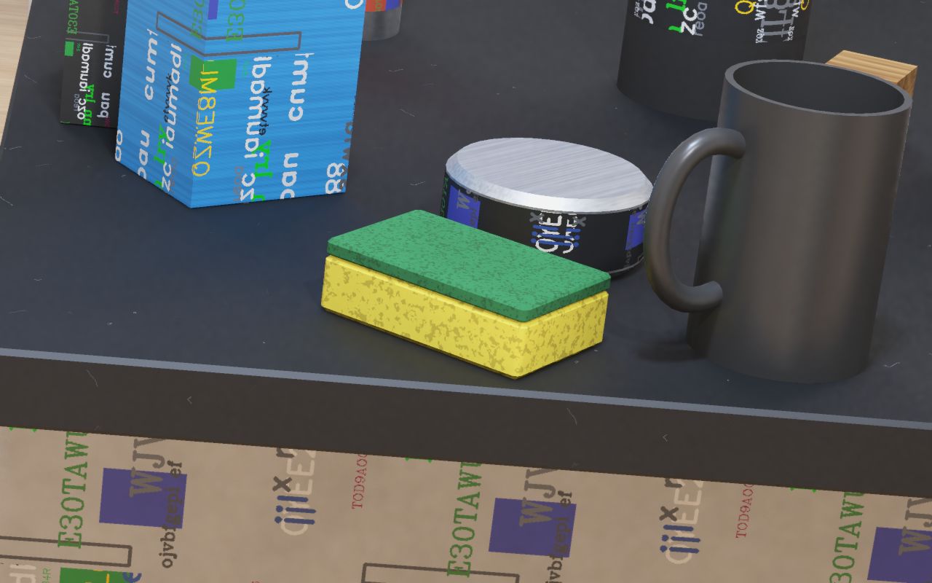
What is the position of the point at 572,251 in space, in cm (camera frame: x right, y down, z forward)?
(4.2, -1.6, 121.8)

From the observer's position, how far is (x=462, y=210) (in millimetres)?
1229

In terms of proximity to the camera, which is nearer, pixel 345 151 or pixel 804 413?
pixel 804 413

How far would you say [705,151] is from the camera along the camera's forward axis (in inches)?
44.14

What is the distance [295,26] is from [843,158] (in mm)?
253

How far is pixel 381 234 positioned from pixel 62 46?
344 millimetres

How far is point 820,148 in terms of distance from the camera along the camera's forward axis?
1.119 m

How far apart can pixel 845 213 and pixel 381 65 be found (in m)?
0.411

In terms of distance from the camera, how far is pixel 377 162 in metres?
1.345

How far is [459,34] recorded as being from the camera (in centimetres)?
156.0

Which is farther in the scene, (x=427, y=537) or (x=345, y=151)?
(x=427, y=537)

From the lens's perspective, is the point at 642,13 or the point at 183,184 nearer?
the point at 183,184

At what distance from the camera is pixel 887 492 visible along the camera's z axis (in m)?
1.135

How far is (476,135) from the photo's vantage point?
55.12 inches

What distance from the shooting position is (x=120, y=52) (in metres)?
1.333

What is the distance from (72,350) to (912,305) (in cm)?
35.6

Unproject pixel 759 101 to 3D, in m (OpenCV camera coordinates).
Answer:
(0.107, -0.069, 1.123)
